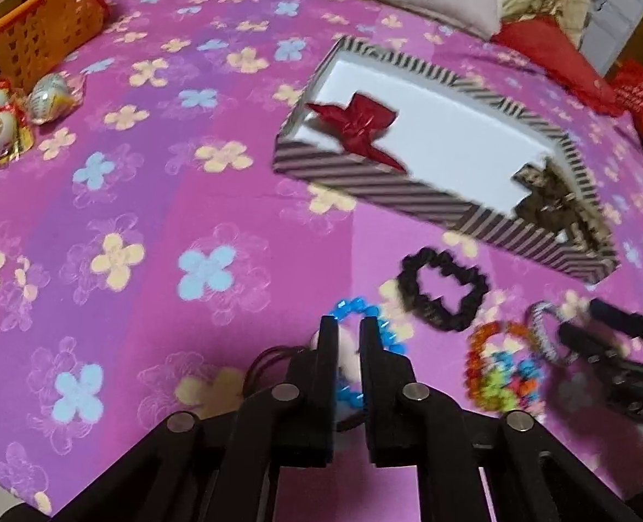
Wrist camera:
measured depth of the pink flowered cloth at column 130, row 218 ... 20.4 cm.
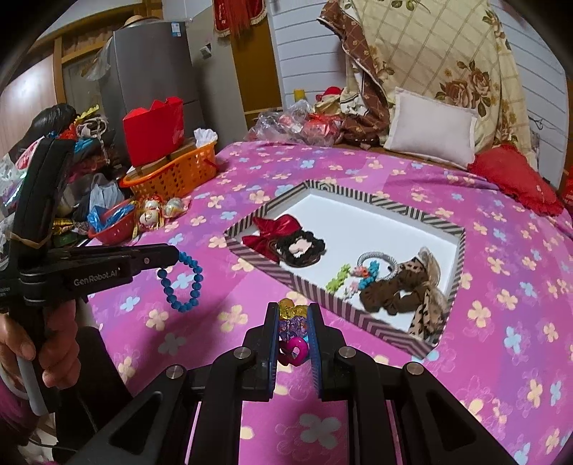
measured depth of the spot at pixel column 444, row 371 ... 16.4 cm.
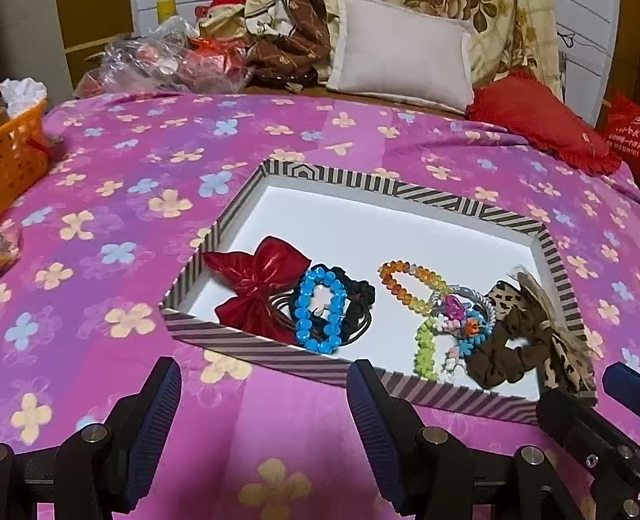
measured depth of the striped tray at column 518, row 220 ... 34.8 cm.
